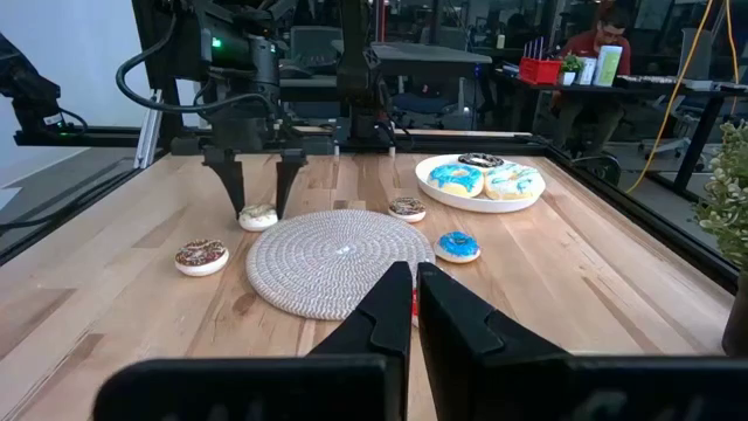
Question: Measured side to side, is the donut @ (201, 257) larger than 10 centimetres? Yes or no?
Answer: No.

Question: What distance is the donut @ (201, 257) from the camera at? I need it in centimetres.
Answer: Roughly 37 centimetres.

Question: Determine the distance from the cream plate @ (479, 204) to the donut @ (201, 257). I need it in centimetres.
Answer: It's about 34 centimetres.

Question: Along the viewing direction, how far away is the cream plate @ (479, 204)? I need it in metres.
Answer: Its depth is about 0.51 metres.

